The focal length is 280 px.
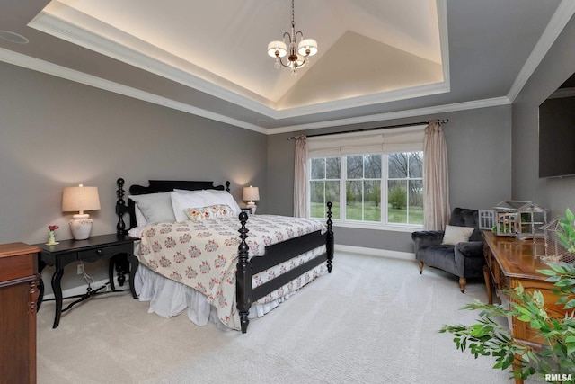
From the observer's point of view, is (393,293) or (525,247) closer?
(525,247)

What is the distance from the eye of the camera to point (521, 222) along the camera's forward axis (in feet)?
9.50

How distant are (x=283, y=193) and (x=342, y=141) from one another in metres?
1.75

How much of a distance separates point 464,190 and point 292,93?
343 cm

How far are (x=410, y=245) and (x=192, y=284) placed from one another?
12.4ft

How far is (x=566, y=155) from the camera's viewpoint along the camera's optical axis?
2205 millimetres

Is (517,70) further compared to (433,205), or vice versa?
(433,205)

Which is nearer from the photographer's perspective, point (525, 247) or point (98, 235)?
point (525, 247)

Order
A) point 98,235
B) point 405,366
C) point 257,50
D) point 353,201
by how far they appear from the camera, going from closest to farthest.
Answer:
1. point 405,366
2. point 98,235
3. point 257,50
4. point 353,201

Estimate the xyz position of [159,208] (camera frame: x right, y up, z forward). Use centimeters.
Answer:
(-173, -22, 382)

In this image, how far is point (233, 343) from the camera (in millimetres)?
2412

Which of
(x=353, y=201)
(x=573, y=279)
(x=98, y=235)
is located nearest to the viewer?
(x=573, y=279)

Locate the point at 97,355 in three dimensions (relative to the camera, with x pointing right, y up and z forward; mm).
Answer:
(-1494, -1286, 2225)

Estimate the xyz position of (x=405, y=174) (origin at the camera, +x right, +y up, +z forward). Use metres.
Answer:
(2.12, 0.31, 5.09)

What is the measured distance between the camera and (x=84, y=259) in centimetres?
287

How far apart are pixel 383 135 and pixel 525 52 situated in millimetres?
2378

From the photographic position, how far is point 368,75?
4.70 meters

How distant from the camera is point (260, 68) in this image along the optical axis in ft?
15.3

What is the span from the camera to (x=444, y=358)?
2176mm

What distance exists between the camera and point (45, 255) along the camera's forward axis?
2764 mm

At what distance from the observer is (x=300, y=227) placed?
11.5ft

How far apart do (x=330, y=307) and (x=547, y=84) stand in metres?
3.12

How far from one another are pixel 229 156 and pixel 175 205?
1.92 meters
